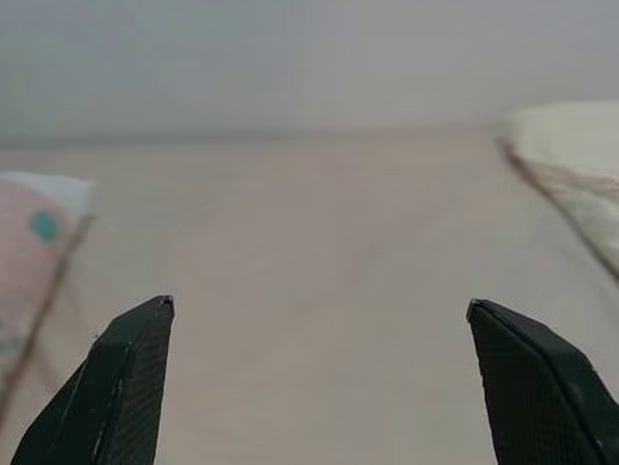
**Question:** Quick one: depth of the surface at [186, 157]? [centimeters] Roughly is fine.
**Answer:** 88 centimeters

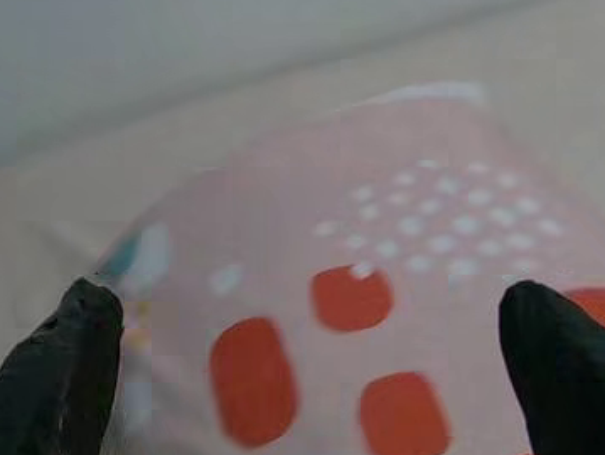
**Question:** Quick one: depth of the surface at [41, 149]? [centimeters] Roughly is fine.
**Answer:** 83 centimeters

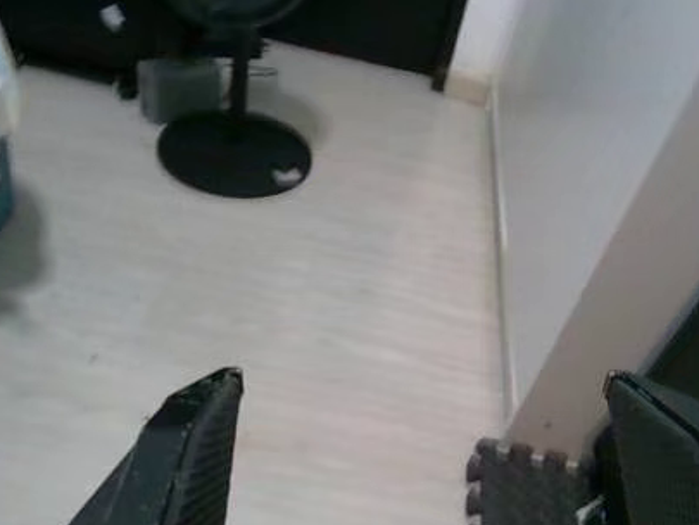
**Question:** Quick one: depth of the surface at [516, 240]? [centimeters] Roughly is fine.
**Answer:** 121 centimeters

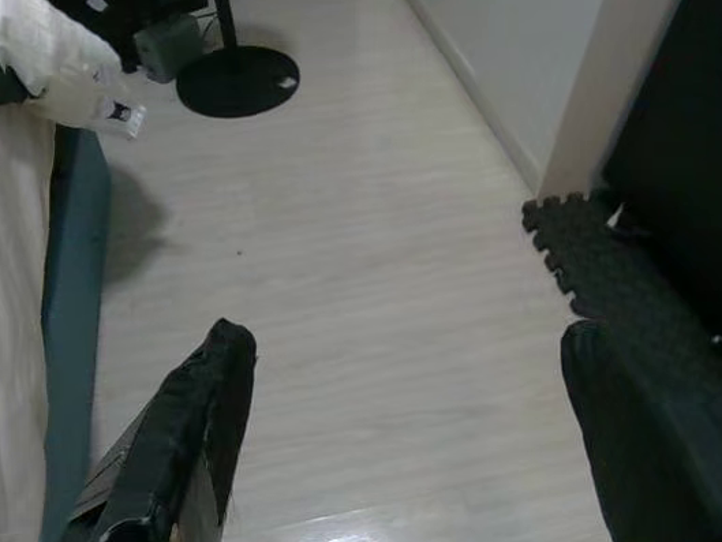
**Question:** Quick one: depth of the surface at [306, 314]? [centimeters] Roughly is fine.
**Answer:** 102 centimeters

